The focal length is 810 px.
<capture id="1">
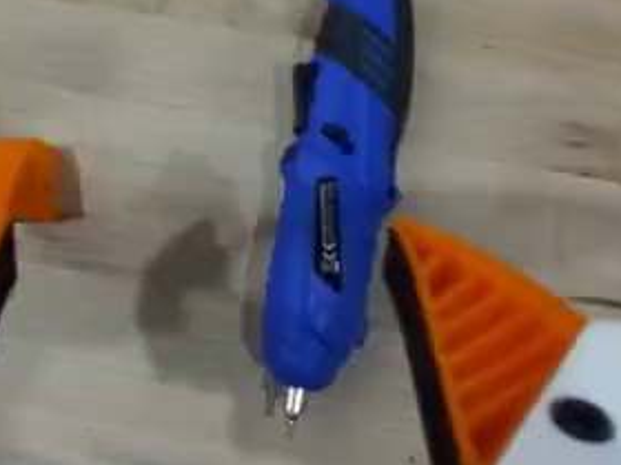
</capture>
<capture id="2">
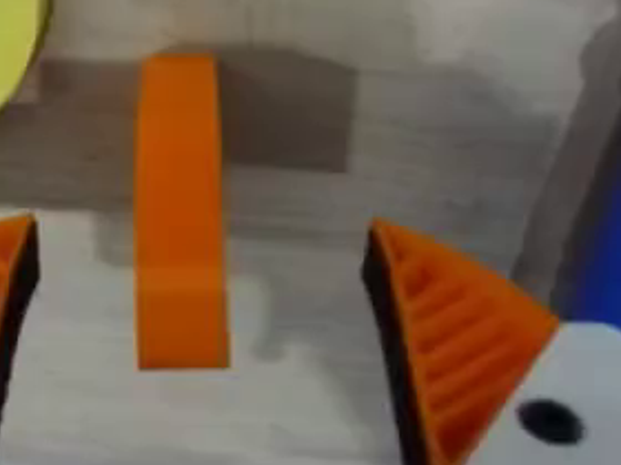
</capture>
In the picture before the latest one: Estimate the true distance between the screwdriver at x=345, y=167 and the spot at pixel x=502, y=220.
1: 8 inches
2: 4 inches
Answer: 2
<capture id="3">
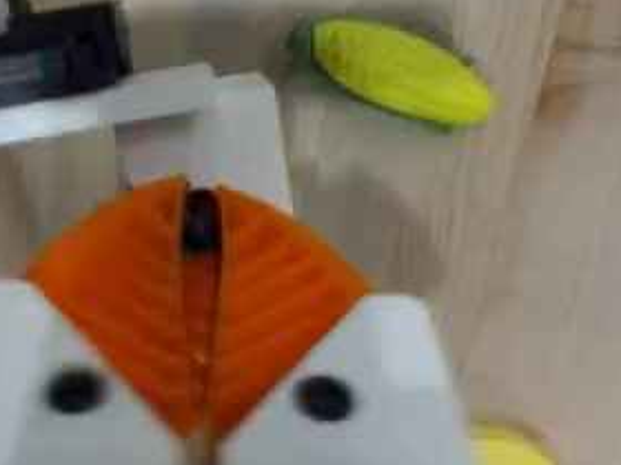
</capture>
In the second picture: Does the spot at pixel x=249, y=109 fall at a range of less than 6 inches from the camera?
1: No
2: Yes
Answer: 1
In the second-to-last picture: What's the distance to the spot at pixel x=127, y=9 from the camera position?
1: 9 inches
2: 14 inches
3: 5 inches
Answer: 1
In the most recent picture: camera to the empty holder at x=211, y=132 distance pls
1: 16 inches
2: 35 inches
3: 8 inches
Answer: 3
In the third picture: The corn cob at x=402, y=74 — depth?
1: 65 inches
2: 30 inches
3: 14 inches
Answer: 3
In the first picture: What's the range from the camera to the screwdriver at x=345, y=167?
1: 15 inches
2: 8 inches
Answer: 1
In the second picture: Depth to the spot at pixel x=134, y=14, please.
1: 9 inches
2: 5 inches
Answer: 1
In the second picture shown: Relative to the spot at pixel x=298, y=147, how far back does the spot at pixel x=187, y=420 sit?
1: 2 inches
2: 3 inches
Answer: 1
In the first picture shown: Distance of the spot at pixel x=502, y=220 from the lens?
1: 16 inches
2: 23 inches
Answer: 1
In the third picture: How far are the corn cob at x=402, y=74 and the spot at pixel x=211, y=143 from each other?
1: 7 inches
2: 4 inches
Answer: 1
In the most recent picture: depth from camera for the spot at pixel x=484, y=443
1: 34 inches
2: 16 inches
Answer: 2
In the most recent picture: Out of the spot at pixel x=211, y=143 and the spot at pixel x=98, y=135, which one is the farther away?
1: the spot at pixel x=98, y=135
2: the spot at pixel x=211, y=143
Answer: 1
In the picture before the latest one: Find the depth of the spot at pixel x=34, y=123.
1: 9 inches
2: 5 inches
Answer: 1
